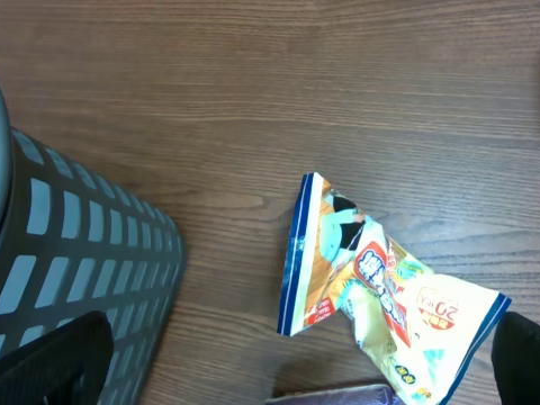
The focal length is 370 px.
Prompt: For alignment with the crumpled snack bag at [386, 286], would you move the gripper left or right?
(A) right
(B) left
Response: (A)

Prompt: What advance is still needed to bring the fingertips level with the crumpled snack bag at [386, 286]?
(A) 161 mm
(B) 37 mm
(C) 17 mm
(D) 77 mm
Response: (A)

